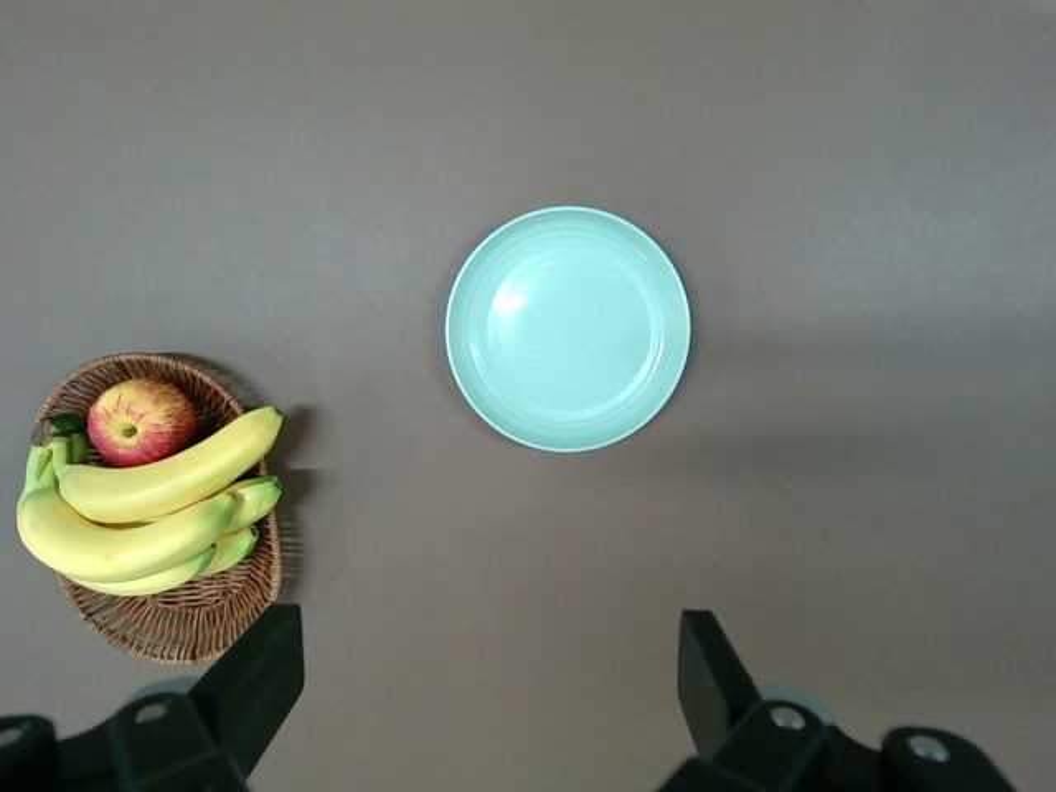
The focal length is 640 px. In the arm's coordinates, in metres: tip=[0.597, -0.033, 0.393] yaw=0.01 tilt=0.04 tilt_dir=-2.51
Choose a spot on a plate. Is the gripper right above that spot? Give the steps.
Plate: at (568, 327)
Going straight down, the gripper lands at: (536, 426)
Gap right in the picture ≈ 0.028 m
Gap up in the picture ≈ 0.083 m
Picture right, in the arm's axes = (cos(yaw), sin(yaw)) = (cos(0.01), sin(0.01)) = (1.000, 0.010)
Picture up, in the arm's axes = (-sin(yaw), cos(yaw)) = (-0.010, 1.000)
Move = gap right × picture right + gap up × picture up = 0.028 × (1.000, 0.010) + 0.083 × (-0.010, 1.000) = (0.027, 0.083) m
Target = tip + move = (0.597, -0.033) + (0.027, 0.083) = (0.624, 0.050) m
Distance to move = √(0.027² + 0.083²) = 0.087 m
Lined up (within 0.02 m)? 0.087 ≥ 0.02, so no
